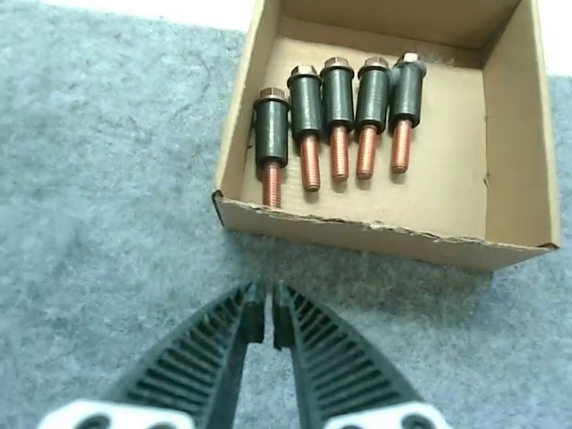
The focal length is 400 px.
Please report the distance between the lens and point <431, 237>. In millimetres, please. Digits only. 175
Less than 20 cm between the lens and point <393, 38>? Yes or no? No.
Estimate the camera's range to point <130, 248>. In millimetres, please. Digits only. 207
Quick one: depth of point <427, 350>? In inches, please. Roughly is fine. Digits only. 8
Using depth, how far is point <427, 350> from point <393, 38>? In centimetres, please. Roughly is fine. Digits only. 19
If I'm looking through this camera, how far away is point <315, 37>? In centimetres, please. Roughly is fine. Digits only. 26
